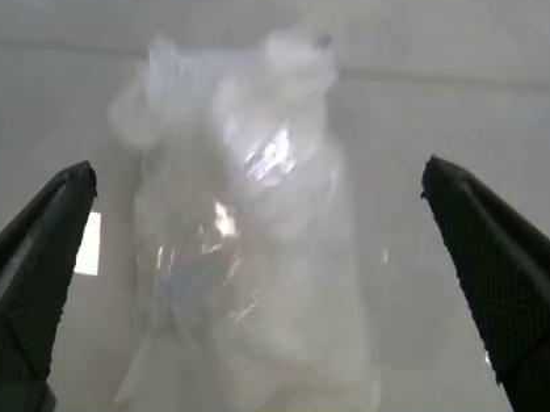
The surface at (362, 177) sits 18.6 cm from the camera.
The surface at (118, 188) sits 20.4 cm from the camera.
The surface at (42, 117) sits 19.3 cm from the camera.
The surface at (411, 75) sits 17.5 cm from the camera.
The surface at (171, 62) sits 18.2 cm from the camera.
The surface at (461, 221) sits 13.2 cm from the camera.
